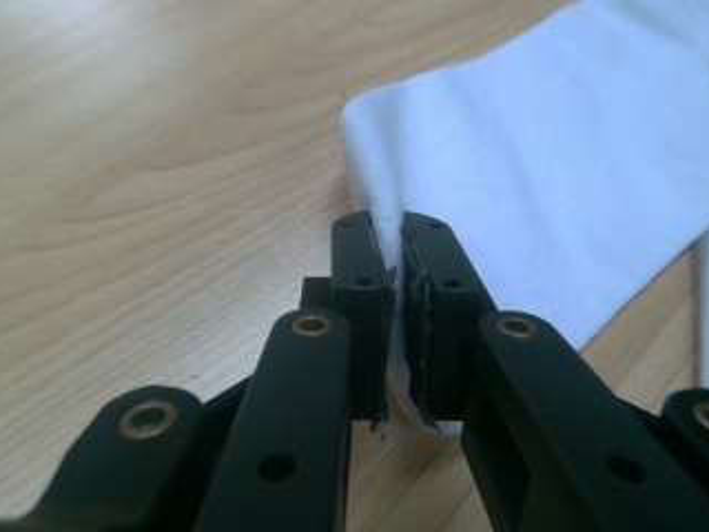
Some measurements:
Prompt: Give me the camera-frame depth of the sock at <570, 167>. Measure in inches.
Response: 5.2 inches

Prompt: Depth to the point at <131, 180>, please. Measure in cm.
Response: 12.7 centimetres

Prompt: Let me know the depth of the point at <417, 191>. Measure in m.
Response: 0.119 metres

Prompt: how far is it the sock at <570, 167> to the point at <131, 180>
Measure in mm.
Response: 118 millimetres

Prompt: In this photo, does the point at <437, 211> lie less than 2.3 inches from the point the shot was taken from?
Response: no

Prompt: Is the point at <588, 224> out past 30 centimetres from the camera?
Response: no

